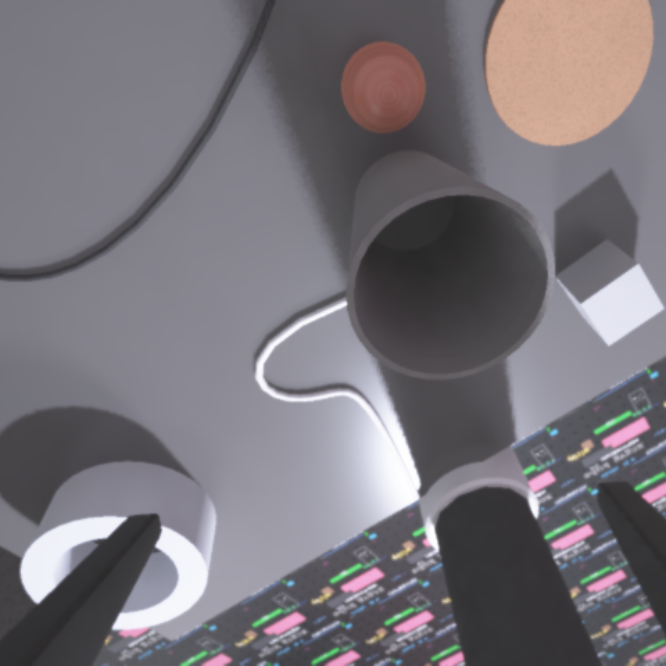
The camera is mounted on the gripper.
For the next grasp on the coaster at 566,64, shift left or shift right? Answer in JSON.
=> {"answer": "right"}
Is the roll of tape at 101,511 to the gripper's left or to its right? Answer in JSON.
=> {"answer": "left"}
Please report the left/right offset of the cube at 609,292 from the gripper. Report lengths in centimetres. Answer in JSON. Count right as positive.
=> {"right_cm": 12.7}
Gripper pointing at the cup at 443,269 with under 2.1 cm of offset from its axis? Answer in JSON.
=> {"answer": false}
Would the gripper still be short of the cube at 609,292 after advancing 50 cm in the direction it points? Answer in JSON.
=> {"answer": false}
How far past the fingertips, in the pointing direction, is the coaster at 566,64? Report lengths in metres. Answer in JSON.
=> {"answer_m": 0.204}
